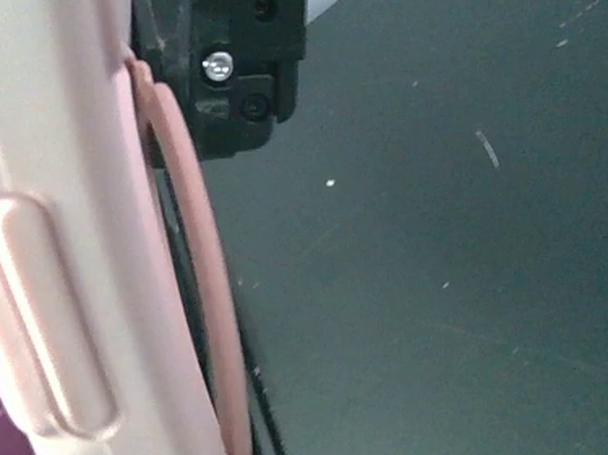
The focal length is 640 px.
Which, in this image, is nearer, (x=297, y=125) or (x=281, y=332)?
(x=281, y=332)

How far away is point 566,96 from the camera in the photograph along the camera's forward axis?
0.475 metres

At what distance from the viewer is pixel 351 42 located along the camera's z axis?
65.9cm

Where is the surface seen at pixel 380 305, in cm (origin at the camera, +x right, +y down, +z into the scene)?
(5.2, 5.5, 45.0)

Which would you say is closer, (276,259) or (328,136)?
(276,259)

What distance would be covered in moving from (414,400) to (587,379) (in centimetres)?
9.6

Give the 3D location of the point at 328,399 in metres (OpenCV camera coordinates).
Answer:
(0.016, 0.116, 0.427)

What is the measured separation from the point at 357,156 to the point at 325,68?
145 millimetres

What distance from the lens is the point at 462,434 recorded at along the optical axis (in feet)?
1.206

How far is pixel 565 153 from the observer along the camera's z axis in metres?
0.447

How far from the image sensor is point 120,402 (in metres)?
0.053

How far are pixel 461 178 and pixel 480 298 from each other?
0.340 feet

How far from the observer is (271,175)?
604mm

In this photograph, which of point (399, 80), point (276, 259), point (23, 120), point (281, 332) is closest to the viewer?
point (23, 120)

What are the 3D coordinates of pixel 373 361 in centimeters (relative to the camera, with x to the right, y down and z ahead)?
(4.6, 9.0, 42.6)

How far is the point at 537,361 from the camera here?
1.219ft

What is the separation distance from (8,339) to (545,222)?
41.3cm

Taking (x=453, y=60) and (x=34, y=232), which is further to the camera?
(x=453, y=60)

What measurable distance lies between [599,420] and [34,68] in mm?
358

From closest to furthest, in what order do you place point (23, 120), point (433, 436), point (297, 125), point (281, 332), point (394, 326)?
point (23, 120)
point (433, 436)
point (394, 326)
point (281, 332)
point (297, 125)

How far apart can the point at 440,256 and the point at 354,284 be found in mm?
65

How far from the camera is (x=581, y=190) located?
0.424 metres

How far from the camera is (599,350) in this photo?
1.178 ft
